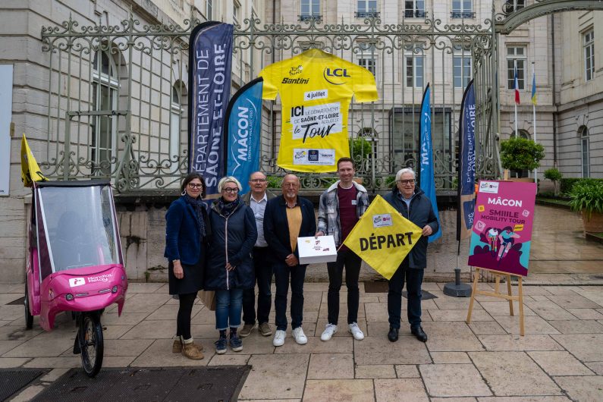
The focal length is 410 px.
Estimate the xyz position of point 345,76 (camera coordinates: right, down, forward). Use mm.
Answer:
(711, -2005, 6621)

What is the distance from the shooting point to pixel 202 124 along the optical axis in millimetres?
6230

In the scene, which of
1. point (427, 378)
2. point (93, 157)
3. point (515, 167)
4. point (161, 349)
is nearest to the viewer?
point (427, 378)

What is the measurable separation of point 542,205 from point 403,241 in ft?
68.4

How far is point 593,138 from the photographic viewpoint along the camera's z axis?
2345 centimetres

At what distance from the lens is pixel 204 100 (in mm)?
6258

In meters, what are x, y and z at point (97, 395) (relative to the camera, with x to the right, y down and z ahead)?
(-1.78, 1.69, 3.56)

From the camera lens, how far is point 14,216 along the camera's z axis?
7246 mm

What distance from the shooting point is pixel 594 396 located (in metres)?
3.36

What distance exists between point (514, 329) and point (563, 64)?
27.2 m

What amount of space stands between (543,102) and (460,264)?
79.8 ft

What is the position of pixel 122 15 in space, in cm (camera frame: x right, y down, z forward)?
(-429, -444, 980)

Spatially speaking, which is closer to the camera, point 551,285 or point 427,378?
point 427,378

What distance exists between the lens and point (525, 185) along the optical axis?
5.06 m

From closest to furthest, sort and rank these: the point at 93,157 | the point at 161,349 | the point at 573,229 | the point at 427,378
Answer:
the point at 427,378, the point at 161,349, the point at 93,157, the point at 573,229

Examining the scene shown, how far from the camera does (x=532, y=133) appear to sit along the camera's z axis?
26297mm

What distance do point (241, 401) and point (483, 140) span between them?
6.21 m

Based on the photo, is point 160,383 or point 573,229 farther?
point 573,229

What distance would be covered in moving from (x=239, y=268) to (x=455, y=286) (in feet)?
12.8

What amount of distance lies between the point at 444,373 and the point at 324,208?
2.12m

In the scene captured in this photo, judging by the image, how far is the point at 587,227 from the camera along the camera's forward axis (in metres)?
12.3

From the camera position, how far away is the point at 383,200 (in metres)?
4.70

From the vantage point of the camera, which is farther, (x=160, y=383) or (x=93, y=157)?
(x=93, y=157)
